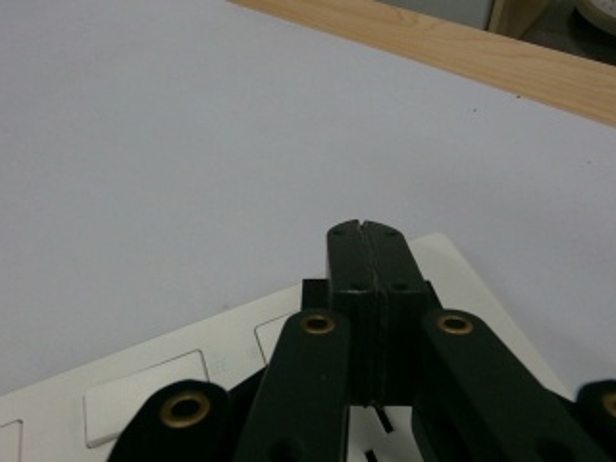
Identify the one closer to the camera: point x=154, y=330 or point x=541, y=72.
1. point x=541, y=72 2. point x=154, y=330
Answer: 2.
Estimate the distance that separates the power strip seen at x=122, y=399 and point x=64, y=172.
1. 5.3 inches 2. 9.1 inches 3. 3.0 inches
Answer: 1.
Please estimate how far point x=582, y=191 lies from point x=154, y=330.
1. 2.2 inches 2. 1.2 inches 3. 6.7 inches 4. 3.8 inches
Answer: 3.
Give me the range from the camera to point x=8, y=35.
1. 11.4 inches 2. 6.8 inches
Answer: 1.
